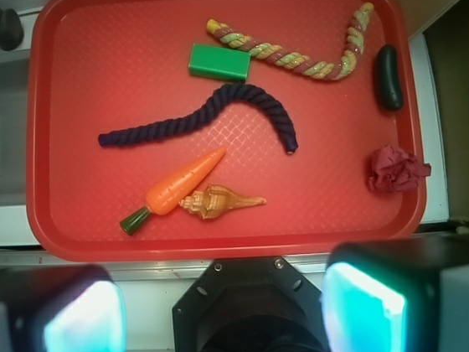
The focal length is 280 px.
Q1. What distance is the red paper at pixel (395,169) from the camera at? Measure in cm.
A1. about 26.0 cm

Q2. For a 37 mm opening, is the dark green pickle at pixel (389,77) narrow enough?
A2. yes

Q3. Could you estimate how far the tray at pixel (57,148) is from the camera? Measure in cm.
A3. about 28.8 cm

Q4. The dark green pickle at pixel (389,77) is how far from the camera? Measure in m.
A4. about 0.282 m

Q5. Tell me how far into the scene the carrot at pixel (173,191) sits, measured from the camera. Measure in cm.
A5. about 26.5 cm

